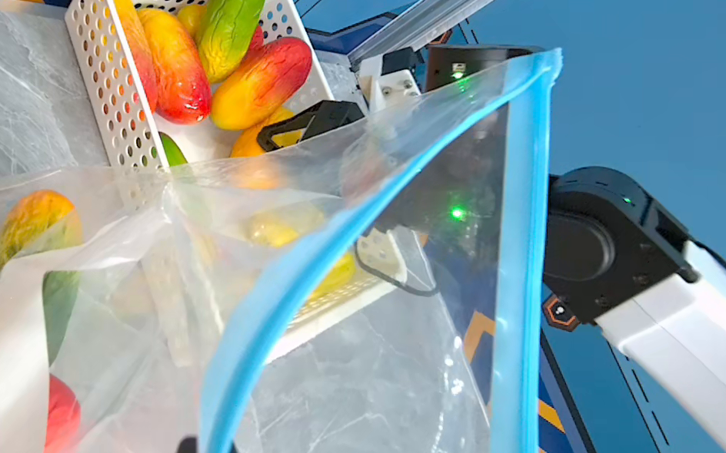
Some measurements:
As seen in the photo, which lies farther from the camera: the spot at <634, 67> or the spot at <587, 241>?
The spot at <634, 67>
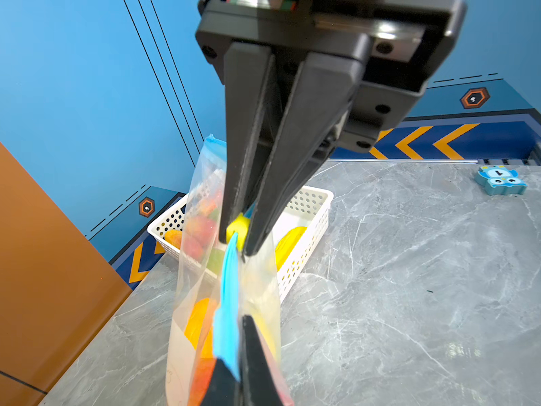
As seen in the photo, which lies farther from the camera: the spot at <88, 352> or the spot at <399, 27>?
The spot at <88, 352>
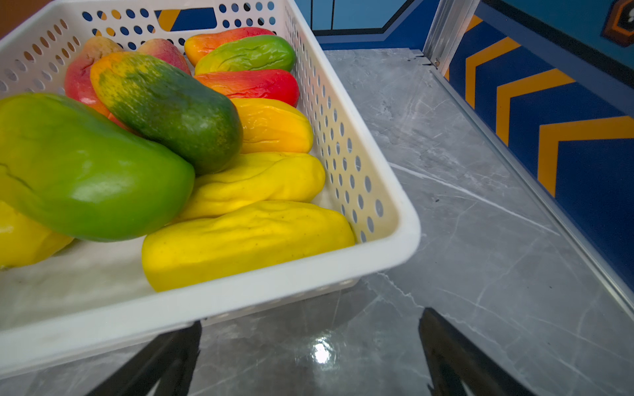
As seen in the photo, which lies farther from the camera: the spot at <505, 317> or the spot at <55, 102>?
The spot at <505, 317>
